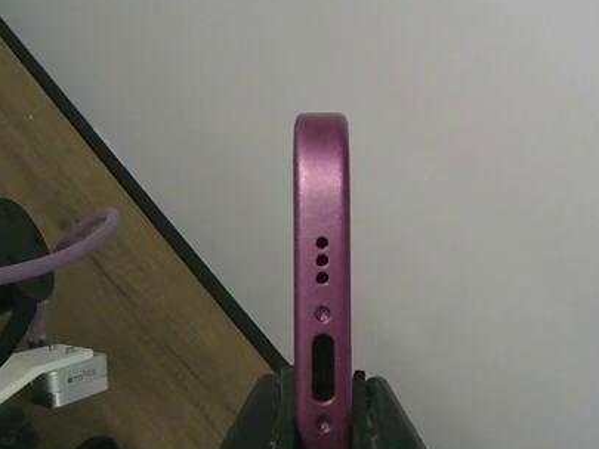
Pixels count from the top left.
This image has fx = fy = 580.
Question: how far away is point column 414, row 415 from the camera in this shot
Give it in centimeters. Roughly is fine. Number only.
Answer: 59

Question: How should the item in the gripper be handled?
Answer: Grip it gently and avoid dropping it.

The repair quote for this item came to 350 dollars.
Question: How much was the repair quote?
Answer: The repair quote was 350 dollars.

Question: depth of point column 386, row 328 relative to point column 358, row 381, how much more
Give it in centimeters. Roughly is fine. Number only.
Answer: 49

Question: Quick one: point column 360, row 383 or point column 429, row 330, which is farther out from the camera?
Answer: point column 429, row 330

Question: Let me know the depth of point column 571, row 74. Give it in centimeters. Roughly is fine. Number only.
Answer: 43

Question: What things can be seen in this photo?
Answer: There is a purple phone seen edge-on, dark gripper fingers, a purple cable, a small silver box, a black round part and a wood-grain surface beside a pale one.

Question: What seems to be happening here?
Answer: A gripper seems to be holding or picking up a phone by its edges.

